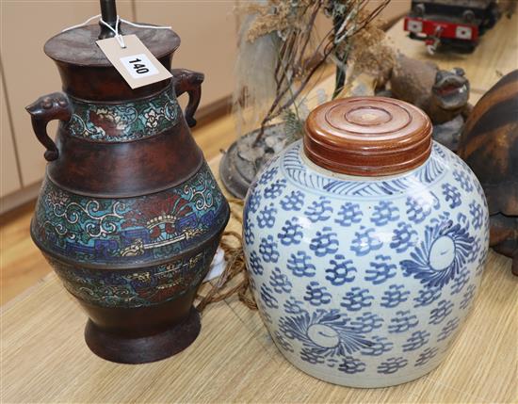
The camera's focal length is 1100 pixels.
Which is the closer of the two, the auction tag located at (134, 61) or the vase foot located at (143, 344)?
The auction tag
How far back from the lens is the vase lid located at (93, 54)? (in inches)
38.8 in
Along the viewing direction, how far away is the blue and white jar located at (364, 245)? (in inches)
37.7 in
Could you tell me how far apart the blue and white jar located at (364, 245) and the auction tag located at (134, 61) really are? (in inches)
10.2 in
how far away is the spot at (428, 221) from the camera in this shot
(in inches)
38.1 in
